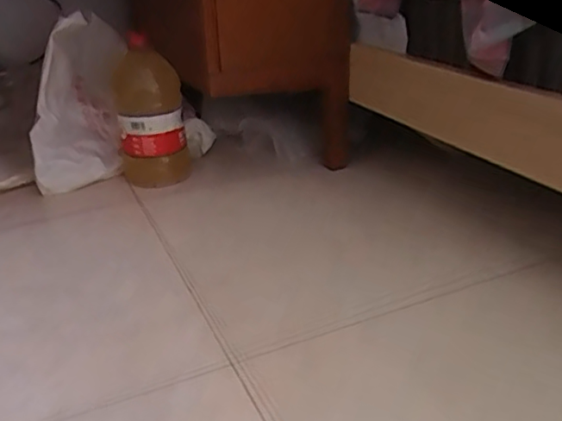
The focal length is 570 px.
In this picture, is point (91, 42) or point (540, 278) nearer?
point (540, 278)

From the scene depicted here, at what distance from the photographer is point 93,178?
1.305m

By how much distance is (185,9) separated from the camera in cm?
114.8

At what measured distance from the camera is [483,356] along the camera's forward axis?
1.124 meters

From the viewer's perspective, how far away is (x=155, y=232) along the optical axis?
110.1cm

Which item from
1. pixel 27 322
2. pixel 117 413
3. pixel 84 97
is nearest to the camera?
pixel 117 413

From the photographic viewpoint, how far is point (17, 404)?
81.6 centimetres

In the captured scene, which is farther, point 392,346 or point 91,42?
point 91,42

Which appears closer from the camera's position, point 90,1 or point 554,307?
point 554,307

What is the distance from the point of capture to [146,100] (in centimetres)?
121.8

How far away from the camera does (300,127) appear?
4.486 feet

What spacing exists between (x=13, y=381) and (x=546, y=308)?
937mm

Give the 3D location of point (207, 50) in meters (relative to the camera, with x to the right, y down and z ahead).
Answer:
(-0.149, -0.322, 1.141)

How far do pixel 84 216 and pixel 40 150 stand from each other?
8.10 inches

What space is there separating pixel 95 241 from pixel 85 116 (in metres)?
0.446

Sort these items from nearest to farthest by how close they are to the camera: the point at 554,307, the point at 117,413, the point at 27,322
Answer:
the point at 117,413 → the point at 27,322 → the point at 554,307

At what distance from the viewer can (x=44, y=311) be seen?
37.19 inches

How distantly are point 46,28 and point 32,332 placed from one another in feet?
2.973

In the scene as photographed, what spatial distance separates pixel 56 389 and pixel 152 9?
82.4 cm

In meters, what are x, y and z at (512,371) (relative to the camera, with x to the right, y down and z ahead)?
(0.459, 0.319, 1.123)

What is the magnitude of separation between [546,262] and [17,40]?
4.601ft

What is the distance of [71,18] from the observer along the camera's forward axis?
1.222 meters

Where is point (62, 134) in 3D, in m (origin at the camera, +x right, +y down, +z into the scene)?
(-0.519, -0.181, 1.344)
